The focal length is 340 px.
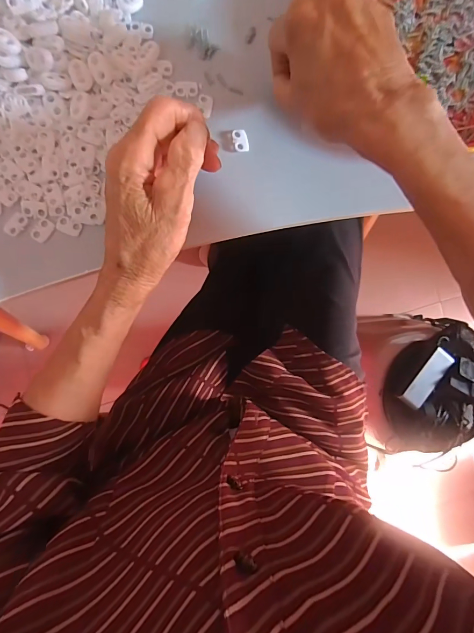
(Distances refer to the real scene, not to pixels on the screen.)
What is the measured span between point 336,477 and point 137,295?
0.245 m

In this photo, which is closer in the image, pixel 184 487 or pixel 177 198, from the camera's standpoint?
pixel 177 198

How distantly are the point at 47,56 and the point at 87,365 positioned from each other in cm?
22.6

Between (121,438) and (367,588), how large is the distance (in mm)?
257

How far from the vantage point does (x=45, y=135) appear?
0.852 feet

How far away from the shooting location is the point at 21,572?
0.200 meters

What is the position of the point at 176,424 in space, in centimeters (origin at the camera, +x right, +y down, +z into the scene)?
(-6.5, 11.6, 36.9)

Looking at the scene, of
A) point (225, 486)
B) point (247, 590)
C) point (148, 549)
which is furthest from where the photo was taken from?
point (225, 486)

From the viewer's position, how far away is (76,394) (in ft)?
0.848

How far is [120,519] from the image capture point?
0.245 meters

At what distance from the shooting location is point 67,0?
258 millimetres

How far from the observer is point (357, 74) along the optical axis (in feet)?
0.649

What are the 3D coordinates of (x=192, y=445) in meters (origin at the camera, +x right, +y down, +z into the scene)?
(-0.042, 0.121, 0.321)

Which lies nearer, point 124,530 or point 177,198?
point 177,198

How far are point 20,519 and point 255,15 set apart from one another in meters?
0.420

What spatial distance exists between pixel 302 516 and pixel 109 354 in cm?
18.3

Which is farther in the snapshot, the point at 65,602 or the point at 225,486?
the point at 225,486

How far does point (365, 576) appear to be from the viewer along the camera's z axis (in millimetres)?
196

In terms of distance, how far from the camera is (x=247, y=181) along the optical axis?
0.962ft

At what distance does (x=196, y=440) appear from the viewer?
0.326 meters

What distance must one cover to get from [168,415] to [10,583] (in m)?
0.186

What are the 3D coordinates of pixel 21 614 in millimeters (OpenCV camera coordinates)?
(-114, 157, 181)

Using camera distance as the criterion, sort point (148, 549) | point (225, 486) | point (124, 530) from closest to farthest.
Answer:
point (148, 549) < point (124, 530) < point (225, 486)
